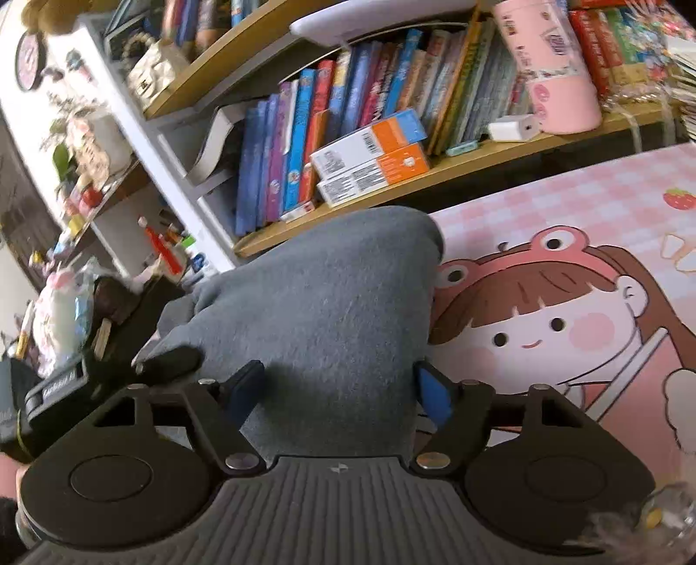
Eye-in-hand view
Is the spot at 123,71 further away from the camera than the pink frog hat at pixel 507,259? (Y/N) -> Y
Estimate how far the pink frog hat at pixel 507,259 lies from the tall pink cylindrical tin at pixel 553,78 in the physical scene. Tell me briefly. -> Straight line: 8.5 in.
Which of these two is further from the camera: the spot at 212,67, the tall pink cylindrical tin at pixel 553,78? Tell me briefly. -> the spot at 212,67
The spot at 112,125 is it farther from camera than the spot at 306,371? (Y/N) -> Y
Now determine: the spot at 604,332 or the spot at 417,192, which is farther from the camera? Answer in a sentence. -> The spot at 417,192 is the farther one.
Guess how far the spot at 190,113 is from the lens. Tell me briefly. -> Depth: 19.1 in.
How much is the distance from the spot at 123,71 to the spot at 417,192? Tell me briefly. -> Just about 20.5 in.
